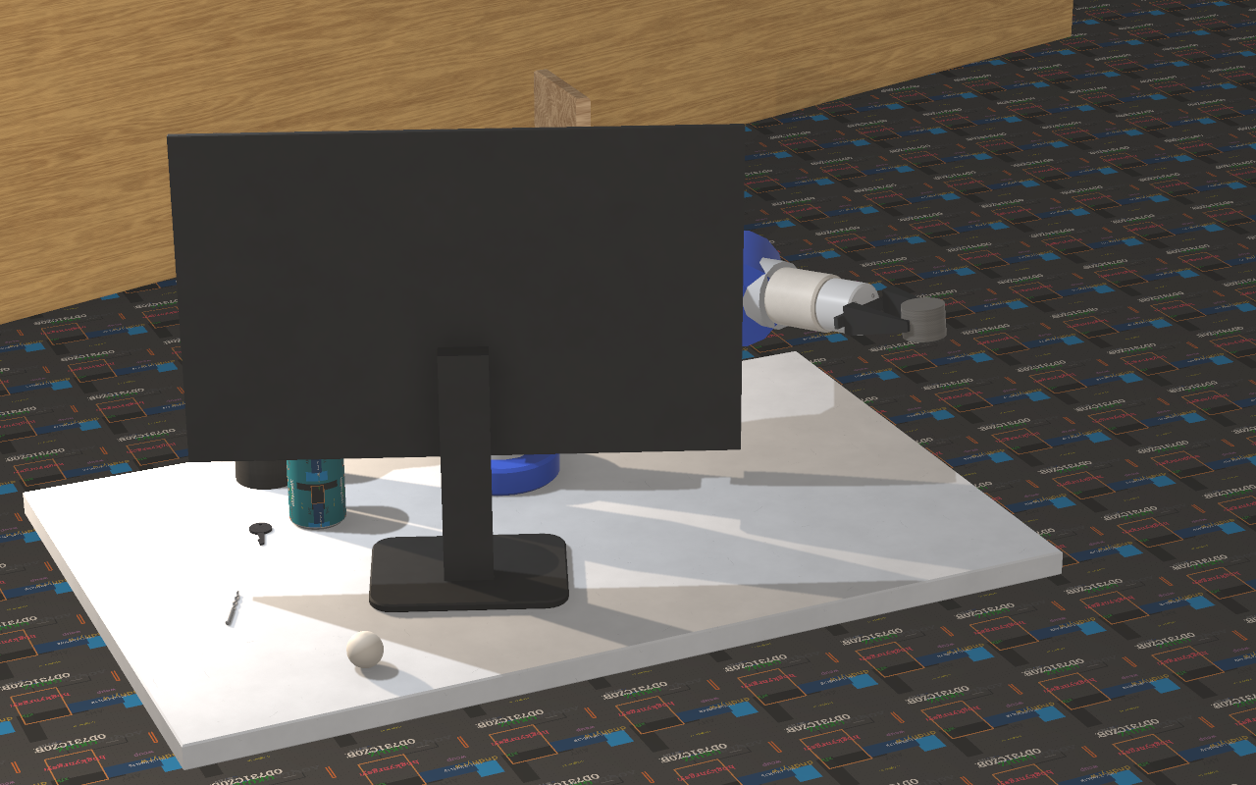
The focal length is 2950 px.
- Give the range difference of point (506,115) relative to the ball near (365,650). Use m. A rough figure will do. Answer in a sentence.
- How much farther point (506,115) is than the ball near (365,650) from the camera: 4.1 m.
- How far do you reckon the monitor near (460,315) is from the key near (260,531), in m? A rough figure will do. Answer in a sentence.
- Taking depth into account, the monitor near (460,315) and the key near (260,531) are 0.4 m apart.
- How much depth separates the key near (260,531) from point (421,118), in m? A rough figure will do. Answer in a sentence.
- Relative to the camera, point (421,118) is deeper than the key near (260,531) by 3.7 m.
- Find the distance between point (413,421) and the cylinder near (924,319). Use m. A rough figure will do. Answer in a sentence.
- The distance from point (413,421) to the cylinder near (924,319) is 0.6 m.
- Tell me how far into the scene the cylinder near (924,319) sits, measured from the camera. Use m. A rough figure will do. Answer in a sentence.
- Along the camera's viewing axis, the cylinder near (924,319) is 3.4 m out.
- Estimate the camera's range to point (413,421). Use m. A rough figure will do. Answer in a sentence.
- The estimated depth of point (413,421) from the camera is 3.2 m.
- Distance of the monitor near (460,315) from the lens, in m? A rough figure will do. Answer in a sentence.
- The distance from the camera to the monitor near (460,315) comes out to 3.2 m.
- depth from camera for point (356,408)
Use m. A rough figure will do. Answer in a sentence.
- The distance from the camera to point (356,408) comes out to 3.2 m.
